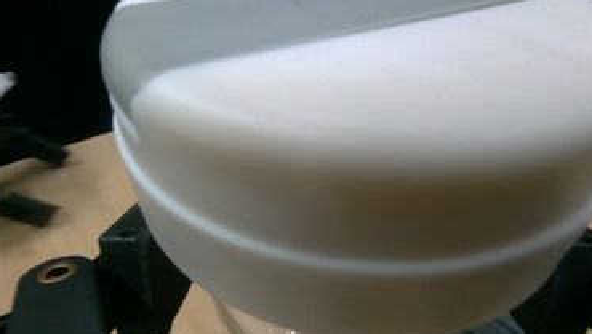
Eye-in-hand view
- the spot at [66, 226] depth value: 0.319 metres.
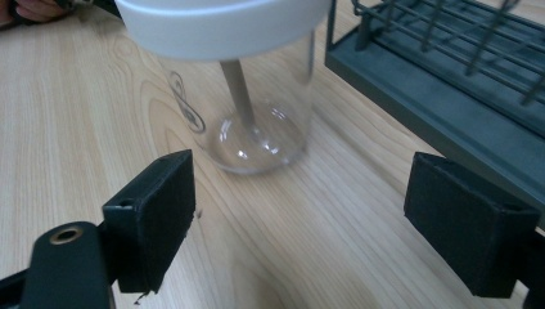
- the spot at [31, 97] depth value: 0.236 metres.
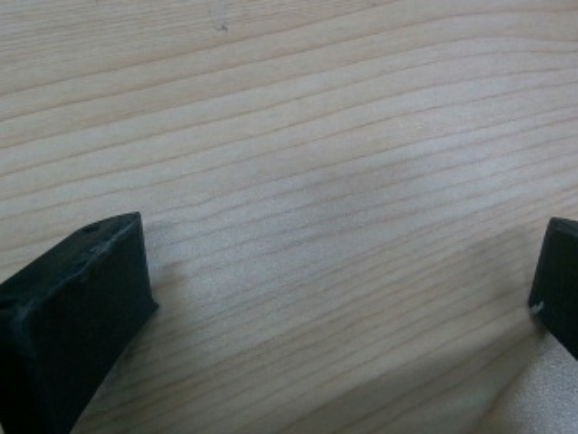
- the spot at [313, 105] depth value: 0.120 metres.
